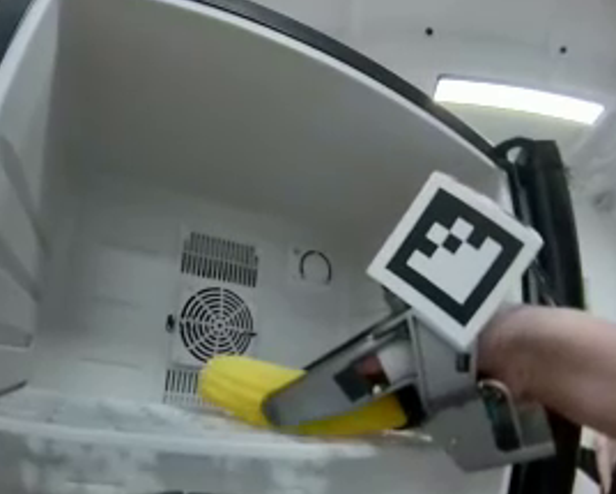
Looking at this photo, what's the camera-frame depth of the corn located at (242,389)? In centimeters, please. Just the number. 24.6
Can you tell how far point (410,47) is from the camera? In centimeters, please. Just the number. 270.3
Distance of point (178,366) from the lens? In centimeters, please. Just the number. 31.2
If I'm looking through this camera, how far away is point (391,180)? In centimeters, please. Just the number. 34.8
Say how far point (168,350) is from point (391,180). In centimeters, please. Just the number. 27.1
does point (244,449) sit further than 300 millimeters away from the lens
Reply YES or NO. NO
